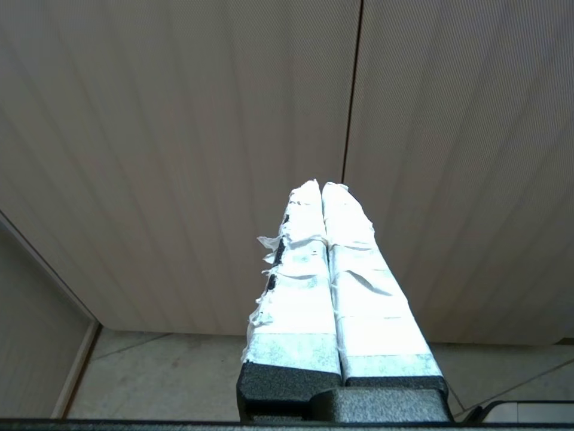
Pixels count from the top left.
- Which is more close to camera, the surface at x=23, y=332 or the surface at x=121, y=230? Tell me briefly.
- The closer one is the surface at x=121, y=230.
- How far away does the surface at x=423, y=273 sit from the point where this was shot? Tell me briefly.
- Estimated at 21.3 inches.
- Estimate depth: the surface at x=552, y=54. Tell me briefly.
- Around 11.7 inches.
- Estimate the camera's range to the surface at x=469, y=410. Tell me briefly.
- Approximately 27.1 inches.
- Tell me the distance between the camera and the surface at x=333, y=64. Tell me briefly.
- Maybe 12.3 inches.
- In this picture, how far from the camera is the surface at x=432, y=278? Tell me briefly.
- Roughly 21.5 inches.
